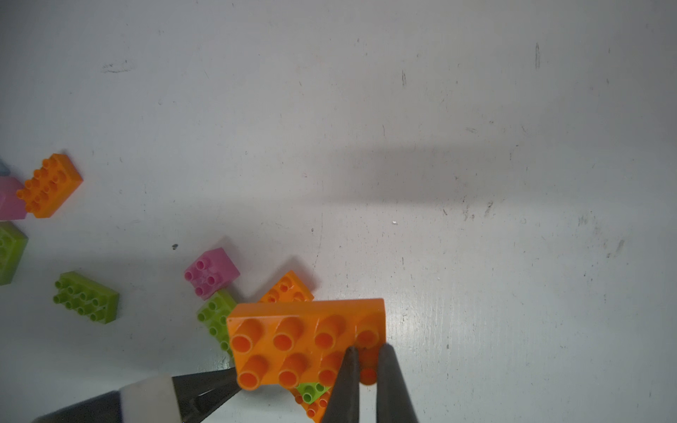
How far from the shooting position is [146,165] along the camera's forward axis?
220mm

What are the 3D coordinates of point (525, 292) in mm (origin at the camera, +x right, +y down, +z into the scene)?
(144, 56, 187)

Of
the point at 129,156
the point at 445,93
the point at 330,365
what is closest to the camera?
the point at 330,365

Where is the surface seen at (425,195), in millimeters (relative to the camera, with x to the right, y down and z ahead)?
(66, -15, 190)

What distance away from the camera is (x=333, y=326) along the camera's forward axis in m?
0.094

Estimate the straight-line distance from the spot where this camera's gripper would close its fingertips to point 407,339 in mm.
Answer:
130

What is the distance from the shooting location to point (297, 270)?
0.215 metres

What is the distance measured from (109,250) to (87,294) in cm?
4.2

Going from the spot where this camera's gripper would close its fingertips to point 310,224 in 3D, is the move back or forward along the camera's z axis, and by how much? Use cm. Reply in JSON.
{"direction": "forward", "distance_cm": 11.2}

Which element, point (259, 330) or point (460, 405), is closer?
point (259, 330)

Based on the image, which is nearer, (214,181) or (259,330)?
(259,330)

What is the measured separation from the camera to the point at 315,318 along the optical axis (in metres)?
0.098

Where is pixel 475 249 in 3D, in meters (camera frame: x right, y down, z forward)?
(0.105, 0.025, 0.188)

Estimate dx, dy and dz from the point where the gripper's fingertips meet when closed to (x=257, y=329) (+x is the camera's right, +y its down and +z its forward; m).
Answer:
(-0.039, -0.008, 0.001)

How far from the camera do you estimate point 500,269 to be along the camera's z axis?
0.615 ft

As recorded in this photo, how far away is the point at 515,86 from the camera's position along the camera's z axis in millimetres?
175

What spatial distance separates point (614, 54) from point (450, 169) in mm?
128

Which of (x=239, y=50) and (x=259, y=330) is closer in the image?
(x=259, y=330)

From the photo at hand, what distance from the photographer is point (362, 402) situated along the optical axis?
0.193 m

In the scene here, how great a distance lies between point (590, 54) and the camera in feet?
0.546

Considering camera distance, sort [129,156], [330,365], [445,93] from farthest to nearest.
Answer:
1. [129,156]
2. [445,93]
3. [330,365]

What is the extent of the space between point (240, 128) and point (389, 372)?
202 millimetres

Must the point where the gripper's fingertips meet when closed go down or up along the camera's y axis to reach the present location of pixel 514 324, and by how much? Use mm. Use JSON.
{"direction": "down", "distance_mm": 30}

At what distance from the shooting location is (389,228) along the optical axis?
0.645ft

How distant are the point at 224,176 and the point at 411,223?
167mm

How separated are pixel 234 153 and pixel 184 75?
7.6 cm
